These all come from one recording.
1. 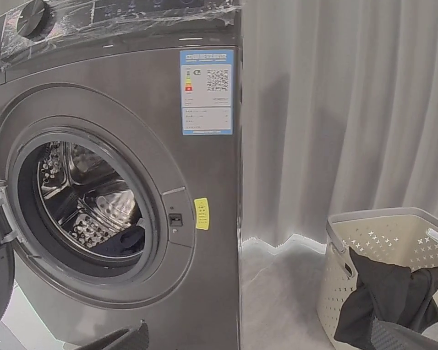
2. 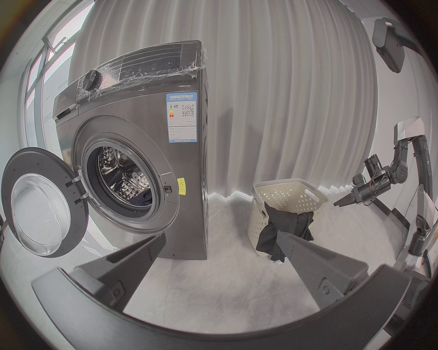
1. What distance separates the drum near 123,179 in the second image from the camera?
The drum near 123,179 in the second image sits about 60.8cm away.
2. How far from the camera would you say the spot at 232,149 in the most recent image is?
That's 83.3cm.
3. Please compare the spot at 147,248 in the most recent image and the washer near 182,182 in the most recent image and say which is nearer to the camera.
The closer one is the spot at 147,248 in the most recent image.
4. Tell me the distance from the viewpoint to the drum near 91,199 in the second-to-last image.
About 74.6cm from the camera.
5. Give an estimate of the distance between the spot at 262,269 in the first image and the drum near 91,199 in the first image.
Around 68.5cm.
